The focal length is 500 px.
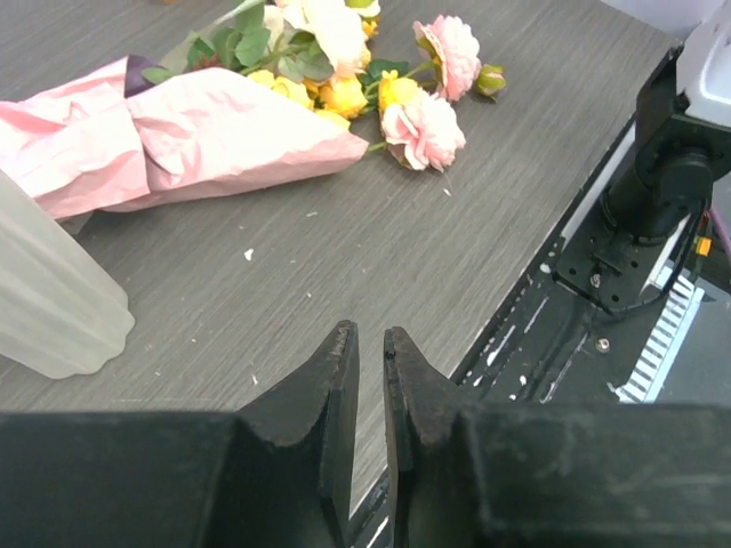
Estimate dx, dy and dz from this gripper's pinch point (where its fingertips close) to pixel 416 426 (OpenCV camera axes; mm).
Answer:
(7, 4, -76)

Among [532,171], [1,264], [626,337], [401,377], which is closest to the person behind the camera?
[401,377]

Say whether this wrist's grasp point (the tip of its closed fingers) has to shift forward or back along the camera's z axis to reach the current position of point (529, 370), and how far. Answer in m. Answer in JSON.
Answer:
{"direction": "forward", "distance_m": 0.229}

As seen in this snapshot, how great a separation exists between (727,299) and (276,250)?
1.261ft

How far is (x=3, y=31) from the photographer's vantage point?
0.516m

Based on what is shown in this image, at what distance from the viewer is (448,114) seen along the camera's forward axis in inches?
16.87

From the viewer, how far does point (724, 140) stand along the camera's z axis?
1.002 feet

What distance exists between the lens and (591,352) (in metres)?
0.385

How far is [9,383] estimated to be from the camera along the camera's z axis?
1.178ft

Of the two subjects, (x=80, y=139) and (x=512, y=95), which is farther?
(x=512, y=95)

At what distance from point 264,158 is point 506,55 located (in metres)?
0.311

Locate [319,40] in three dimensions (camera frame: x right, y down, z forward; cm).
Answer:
(-3.6, -18.5, 39.1)

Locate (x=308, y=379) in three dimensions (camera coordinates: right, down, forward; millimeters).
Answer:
(-11, 21, 100)

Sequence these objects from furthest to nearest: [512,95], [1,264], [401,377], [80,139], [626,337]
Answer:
[512,95] > [626,337] > [80,139] > [1,264] > [401,377]

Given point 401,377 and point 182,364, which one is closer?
point 401,377

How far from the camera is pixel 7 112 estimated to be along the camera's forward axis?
377 mm

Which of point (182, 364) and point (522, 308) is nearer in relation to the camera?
point (182, 364)

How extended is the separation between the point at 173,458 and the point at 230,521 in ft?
0.036

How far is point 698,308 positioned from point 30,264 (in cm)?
47.9

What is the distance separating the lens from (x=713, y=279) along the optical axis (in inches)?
16.43

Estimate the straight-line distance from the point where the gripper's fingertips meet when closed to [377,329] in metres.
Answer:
0.241

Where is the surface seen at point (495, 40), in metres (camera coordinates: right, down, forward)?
(0.144, -0.259, 0.542)

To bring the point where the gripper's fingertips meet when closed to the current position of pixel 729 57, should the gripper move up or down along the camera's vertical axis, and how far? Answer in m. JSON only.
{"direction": "up", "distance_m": 0.140}

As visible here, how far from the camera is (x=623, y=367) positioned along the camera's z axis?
1.247 ft

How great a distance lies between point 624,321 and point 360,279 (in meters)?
0.218

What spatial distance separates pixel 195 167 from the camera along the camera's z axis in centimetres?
38.9
